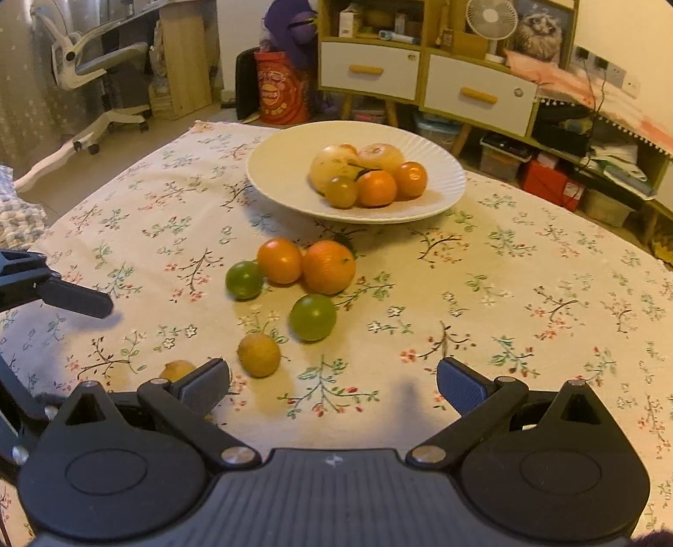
Is the point at (427, 57) located more distant from the camera compared to the point at (389, 123)?

no

What distance is the point at (351, 387) from the camera at? Tell me briefly.

Roughly 175 mm from the viewpoint.

Are the camera and the point at (572, 116) separated by more than 400 mm?

yes

What's the camera depth reading for the point at (331, 28)? Tell me briefly.

939 mm.

Length of the straight line joining the point at (143, 425) and the point at (329, 44)? Tell me briefly.

1221 mm

